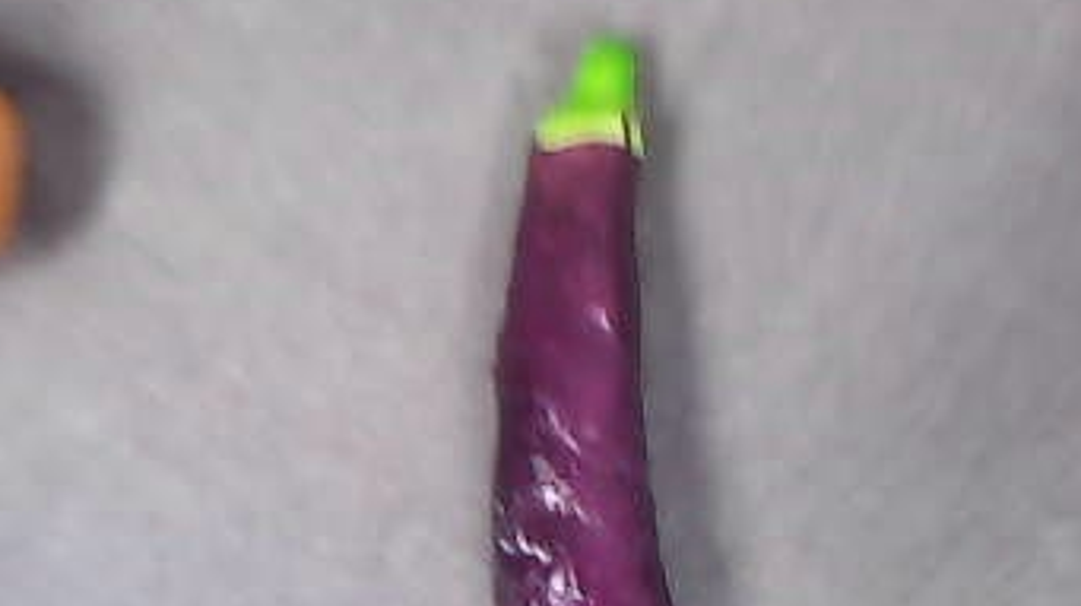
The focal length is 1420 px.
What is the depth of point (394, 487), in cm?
36.3
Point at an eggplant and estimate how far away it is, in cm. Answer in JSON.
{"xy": [581, 588], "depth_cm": 31.6}
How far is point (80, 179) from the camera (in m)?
0.379
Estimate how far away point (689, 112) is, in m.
0.347
